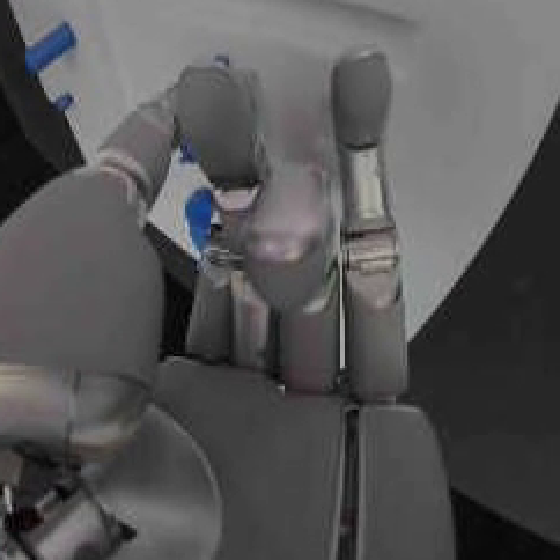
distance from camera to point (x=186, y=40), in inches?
4.9 inches

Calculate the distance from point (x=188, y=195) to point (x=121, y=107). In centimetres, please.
7.5 centimetres

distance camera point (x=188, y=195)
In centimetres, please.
23.3 centimetres

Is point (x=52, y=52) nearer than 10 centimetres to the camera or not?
no

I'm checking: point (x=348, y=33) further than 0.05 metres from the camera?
yes

